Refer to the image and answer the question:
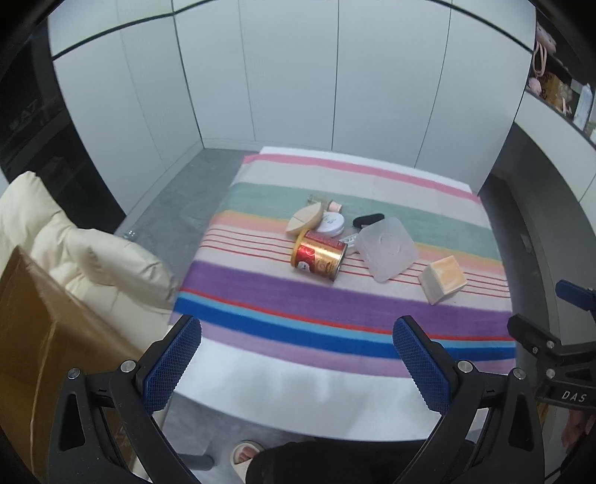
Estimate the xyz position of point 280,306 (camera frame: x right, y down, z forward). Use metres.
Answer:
(-0.021, 0.073, 0.296)

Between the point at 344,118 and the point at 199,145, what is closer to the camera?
the point at 344,118

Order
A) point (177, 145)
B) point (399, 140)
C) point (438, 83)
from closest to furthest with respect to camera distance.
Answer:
point (438, 83) → point (399, 140) → point (177, 145)

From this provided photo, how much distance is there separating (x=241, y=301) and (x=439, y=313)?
0.938 ft

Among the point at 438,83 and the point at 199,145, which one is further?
the point at 199,145

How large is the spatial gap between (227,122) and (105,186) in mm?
803

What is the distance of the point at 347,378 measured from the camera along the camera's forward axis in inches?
9.44

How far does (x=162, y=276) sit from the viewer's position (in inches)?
11.74

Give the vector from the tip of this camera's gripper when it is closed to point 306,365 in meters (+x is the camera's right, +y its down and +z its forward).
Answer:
(0.013, 0.103, 0.121)

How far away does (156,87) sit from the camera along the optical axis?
2.652ft

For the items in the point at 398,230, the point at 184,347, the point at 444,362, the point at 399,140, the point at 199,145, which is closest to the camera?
the point at 444,362

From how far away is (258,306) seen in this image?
297 millimetres

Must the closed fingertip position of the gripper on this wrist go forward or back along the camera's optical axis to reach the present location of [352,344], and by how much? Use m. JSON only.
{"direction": "forward", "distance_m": 0.133}

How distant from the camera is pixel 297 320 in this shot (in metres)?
0.285

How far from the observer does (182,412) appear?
0.549m

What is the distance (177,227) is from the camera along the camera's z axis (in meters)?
0.994

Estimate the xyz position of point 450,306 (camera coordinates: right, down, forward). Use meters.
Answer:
(0.234, 0.084, 0.282)

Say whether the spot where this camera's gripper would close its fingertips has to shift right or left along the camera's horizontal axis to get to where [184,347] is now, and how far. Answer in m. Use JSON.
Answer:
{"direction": "left", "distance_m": 0.049}

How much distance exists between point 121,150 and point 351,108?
3.752ft

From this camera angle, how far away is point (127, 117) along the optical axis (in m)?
0.739

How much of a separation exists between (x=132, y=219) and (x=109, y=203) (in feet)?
0.636

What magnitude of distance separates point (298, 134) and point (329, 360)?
118.6 cm

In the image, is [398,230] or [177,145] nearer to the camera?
[398,230]

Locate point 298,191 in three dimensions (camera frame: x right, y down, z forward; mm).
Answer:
(4, -113, 422)

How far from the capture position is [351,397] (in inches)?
8.89

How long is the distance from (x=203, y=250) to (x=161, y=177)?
109.9 cm

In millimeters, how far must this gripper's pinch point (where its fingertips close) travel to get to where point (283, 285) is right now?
185
